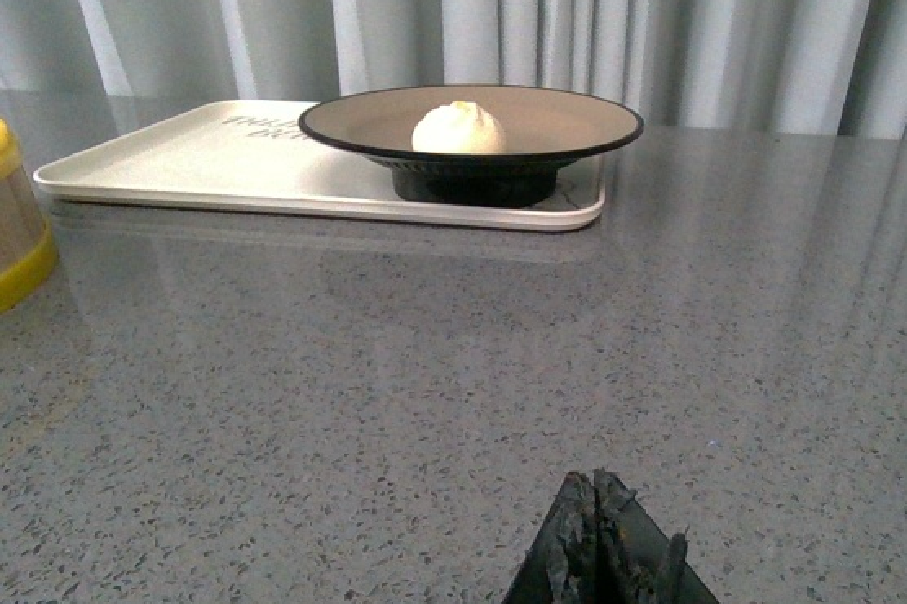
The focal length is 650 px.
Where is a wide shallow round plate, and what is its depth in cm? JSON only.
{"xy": [552, 126], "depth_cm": 49.2}
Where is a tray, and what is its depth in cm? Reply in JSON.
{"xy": [237, 155], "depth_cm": 52.8}
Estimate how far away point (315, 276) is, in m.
0.336
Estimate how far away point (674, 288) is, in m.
0.333
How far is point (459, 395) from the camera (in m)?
0.246
